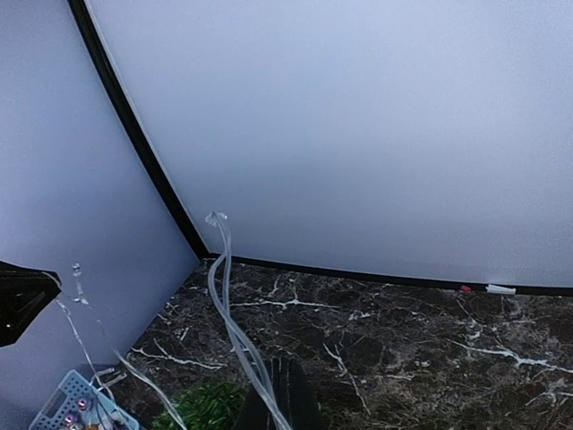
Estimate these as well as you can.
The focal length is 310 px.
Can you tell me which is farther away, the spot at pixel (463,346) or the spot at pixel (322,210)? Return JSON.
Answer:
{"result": "spot at pixel (322,210)"}
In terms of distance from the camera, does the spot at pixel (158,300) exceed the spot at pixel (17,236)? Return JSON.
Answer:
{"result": true}
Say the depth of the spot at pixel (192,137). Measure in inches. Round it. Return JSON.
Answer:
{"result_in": 26}
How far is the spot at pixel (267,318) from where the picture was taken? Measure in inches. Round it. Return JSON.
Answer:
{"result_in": 25}
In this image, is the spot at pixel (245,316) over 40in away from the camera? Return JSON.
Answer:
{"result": false}
